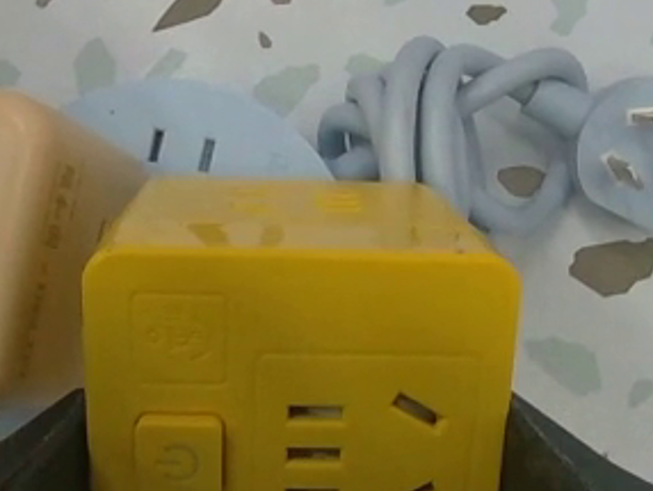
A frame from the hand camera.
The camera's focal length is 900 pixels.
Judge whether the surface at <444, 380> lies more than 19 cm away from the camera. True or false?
False
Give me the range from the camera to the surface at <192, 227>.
About 12.9 cm
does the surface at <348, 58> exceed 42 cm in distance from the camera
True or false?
False
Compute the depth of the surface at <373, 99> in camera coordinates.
About 19.9 cm
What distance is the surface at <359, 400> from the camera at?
About 12.3 cm
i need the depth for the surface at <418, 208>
About 14.7 cm
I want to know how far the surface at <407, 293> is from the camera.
About 12.0 cm
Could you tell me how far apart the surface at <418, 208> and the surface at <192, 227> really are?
About 3.9 cm
